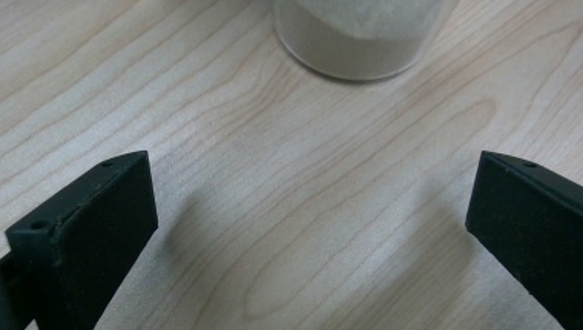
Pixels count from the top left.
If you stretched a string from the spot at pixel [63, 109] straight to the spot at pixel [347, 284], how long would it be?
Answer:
111 mm
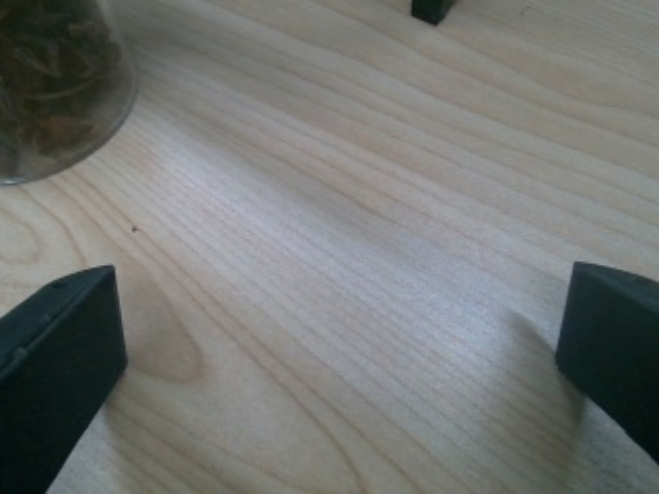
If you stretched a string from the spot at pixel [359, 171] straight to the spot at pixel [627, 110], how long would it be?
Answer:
81 mm
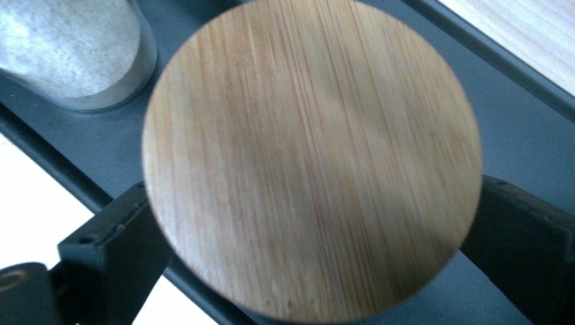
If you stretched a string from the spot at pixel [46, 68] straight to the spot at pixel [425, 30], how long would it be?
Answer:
185 mm
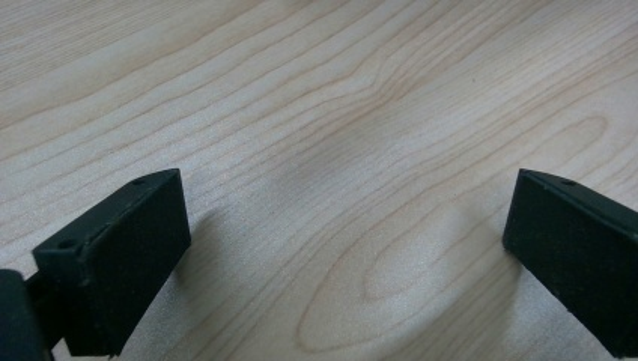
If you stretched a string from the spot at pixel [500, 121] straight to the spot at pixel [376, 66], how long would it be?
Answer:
47 mm
